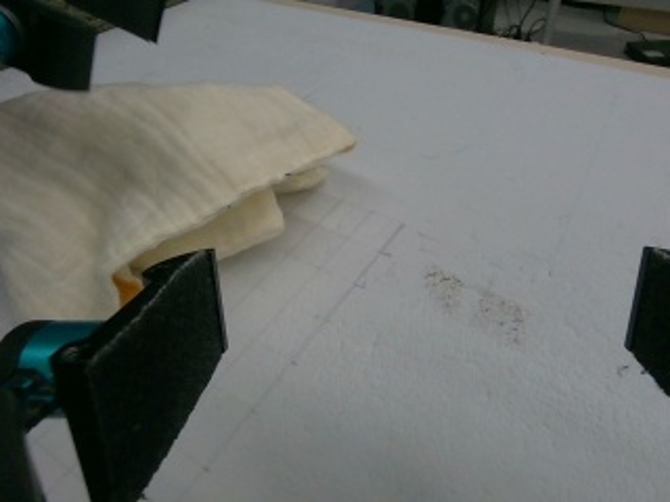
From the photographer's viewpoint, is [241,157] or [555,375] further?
[241,157]

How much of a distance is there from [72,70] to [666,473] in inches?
10.37

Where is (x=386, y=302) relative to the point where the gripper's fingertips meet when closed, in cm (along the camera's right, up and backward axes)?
(0.4, -1.6, -9.0)

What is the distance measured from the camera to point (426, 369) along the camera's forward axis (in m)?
0.176

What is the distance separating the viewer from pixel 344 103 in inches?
13.25

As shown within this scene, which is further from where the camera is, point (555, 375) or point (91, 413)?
point (555, 375)

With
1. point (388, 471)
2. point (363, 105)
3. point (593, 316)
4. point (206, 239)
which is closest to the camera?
point (388, 471)

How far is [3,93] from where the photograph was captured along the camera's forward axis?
0.384 m

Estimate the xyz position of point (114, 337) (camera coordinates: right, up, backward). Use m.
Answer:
(-0.030, -0.012, -0.064)

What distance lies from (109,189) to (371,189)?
5.13 inches

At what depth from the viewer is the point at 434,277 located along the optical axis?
20.9 centimetres

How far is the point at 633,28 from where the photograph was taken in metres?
2.037

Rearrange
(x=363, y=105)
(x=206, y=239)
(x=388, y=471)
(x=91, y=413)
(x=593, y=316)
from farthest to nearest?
(x=363, y=105), (x=206, y=239), (x=593, y=316), (x=388, y=471), (x=91, y=413)

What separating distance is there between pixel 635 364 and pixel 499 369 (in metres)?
0.054

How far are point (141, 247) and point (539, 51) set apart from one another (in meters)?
0.367

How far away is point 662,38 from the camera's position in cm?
190.2

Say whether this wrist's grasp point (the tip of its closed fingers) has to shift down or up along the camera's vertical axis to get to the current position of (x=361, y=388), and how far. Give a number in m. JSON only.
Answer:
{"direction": "down", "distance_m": 0.046}

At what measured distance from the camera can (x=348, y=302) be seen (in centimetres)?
20.3

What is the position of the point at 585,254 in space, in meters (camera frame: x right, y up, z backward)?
(0.122, -0.002, -0.211)

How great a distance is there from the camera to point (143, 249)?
0.627 feet

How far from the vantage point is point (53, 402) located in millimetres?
68

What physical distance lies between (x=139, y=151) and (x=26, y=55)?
0.053 m

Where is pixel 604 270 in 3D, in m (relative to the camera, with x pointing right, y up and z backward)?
(0.127, -0.009, -0.203)

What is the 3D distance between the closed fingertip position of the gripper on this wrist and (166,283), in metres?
0.057

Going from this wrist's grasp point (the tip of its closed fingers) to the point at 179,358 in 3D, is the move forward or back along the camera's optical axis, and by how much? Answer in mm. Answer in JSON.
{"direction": "back", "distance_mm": 31}

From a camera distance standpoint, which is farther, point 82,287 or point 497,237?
point 497,237

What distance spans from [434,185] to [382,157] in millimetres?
41
